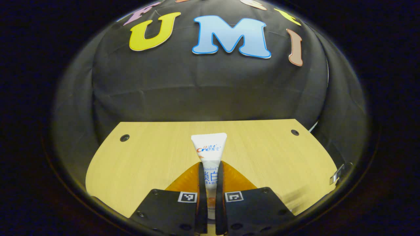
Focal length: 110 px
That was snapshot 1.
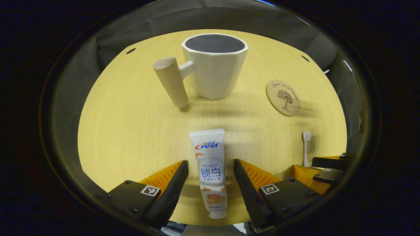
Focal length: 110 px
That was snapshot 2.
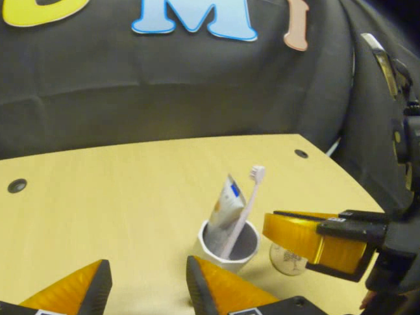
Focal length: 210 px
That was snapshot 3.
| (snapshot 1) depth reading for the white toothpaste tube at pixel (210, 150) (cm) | 13.2 |
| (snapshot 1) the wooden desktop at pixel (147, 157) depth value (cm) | 32.7 |
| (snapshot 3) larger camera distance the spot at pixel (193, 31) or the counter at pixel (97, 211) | spot at pixel (193, 31) |
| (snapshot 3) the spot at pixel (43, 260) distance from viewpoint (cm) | 22.8 |
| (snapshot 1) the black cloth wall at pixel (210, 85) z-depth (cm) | 51.3 |
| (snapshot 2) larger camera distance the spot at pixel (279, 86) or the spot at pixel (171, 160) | spot at pixel (279, 86) |
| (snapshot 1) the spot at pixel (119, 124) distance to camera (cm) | 51.7 |
